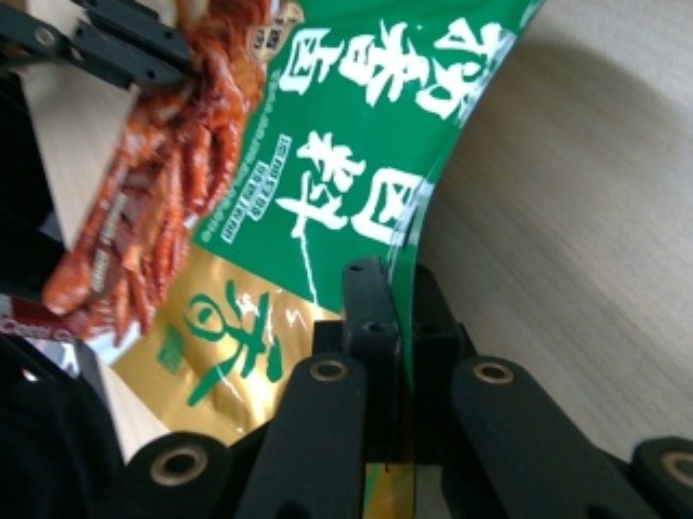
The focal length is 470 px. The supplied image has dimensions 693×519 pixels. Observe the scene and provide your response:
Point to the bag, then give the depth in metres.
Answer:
[354, 139], 0.129 metres

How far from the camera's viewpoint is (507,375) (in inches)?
2.72

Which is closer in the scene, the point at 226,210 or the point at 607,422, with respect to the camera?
the point at 607,422

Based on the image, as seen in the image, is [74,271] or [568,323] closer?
[568,323]

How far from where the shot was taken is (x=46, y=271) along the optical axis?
406mm

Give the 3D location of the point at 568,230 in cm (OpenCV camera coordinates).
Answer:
(5.3, -0.7, 11.3)

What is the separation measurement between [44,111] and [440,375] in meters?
0.319

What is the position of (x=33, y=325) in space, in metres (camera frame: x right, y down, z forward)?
(-0.730, 0.154, 1.073)

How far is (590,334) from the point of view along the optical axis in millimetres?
106

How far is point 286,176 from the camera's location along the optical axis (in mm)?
147

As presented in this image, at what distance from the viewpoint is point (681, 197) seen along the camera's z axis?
4.04 inches

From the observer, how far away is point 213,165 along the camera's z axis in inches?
6.72

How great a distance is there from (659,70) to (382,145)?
0.218 feet

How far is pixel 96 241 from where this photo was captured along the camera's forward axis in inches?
7.96

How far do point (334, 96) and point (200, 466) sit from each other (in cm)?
11.3

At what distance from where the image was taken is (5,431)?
0.303 meters

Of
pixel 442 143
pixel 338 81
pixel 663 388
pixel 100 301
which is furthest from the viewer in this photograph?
pixel 100 301
